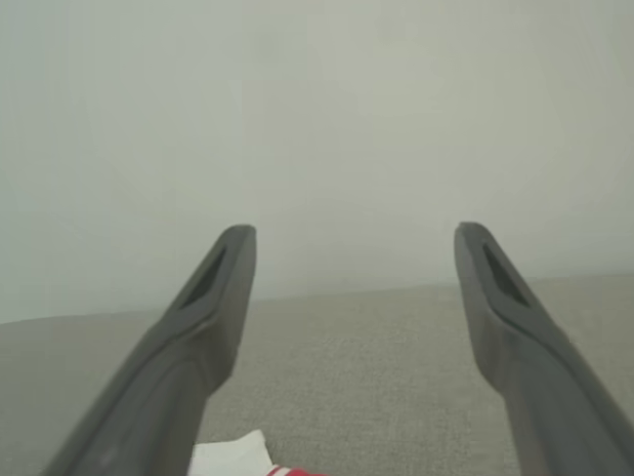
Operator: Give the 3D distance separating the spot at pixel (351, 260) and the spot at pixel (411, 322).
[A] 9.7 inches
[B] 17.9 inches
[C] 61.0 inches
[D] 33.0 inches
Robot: A
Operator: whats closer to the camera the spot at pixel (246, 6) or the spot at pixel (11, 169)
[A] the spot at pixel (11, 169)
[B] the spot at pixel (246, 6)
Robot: B
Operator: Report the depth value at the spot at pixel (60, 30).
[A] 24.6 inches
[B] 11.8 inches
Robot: A
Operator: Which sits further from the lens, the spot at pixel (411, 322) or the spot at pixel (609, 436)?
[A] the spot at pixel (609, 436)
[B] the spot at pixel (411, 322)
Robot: B
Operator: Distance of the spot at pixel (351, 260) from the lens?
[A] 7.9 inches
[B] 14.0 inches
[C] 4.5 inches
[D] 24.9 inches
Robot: D
